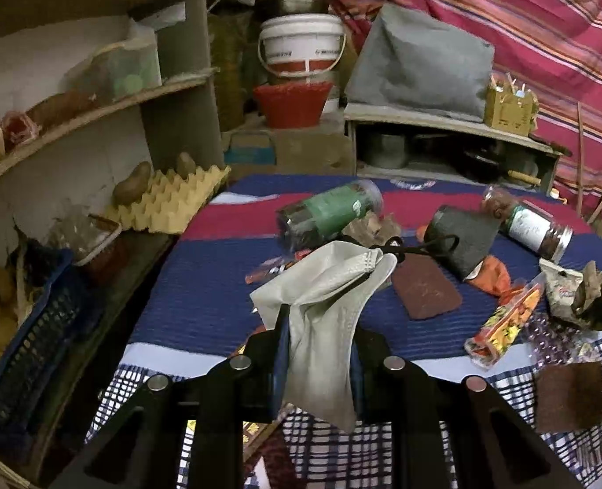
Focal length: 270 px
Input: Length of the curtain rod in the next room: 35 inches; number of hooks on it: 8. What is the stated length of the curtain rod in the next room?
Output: 35 inches
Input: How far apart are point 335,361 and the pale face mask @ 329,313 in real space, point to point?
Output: Point 335,361 and the pale face mask @ 329,313 sit about 2.0 cm from each other.
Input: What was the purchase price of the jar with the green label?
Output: The photo cannot tell.
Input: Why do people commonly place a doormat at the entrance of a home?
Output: A doormat allows people to wipe dirt and moisture from their shoes before entering.
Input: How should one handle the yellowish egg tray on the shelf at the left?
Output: It should be lifted gently with support from beneath, so that it does not bend or drop what it holds.
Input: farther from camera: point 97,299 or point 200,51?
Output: Comparing how far point 97,299 and point 200,51 are from the camera, the farther is point 200,51.
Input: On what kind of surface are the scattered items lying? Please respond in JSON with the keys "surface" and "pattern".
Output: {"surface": "cloth", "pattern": "striped and checked"}
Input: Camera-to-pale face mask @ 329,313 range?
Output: The camera depth at the pale face mask @ 329,313 is 10.2 cm.
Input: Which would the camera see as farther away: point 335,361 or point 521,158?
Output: Depth comparison of point 335,361 and point 521,158: the farther is point 521,158.
